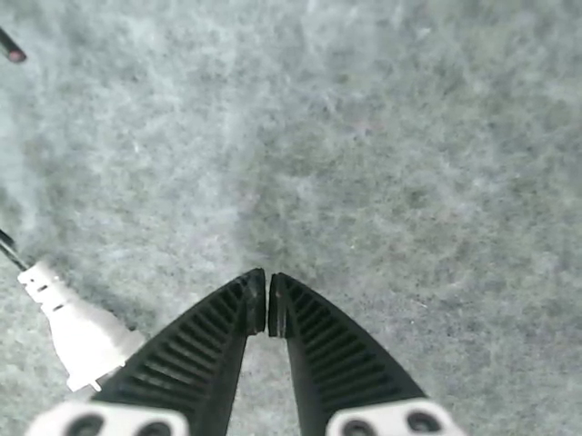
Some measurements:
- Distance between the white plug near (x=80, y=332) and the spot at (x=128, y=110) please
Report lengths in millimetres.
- Approx. 66 mm
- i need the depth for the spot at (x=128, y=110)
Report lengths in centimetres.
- Approx. 10.9 cm
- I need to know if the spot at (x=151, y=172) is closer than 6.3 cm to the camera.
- No
